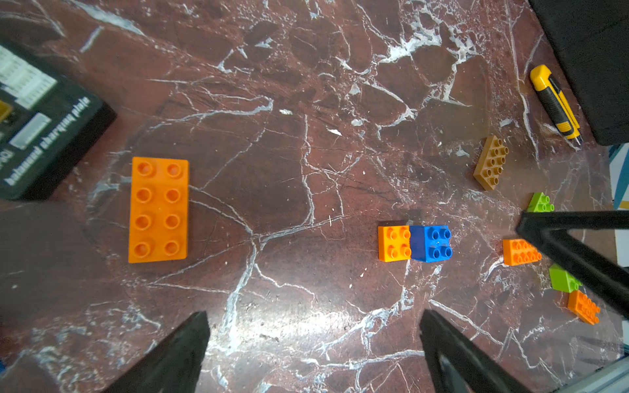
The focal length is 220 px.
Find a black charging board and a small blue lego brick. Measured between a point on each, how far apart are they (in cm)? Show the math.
Black charging board: at (55, 118), depth ~ 12.2 cm
Small blue lego brick: at (431, 249), depth ~ 20.7 cm
Gap in the image plane ~ 27.0 cm
Depth gap = 20.7 - 12.2 = 8.5 cm
Straight-line distance = sqrt(gap in the image plane**2 + depth gap**2) = sqrt(27.0**2 + 8.5**2) = 28.3 cm
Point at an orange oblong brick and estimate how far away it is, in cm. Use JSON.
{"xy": [521, 252], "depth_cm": 29.7}
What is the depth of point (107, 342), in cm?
13.8
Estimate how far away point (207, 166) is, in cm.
16.7
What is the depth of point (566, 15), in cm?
35.3
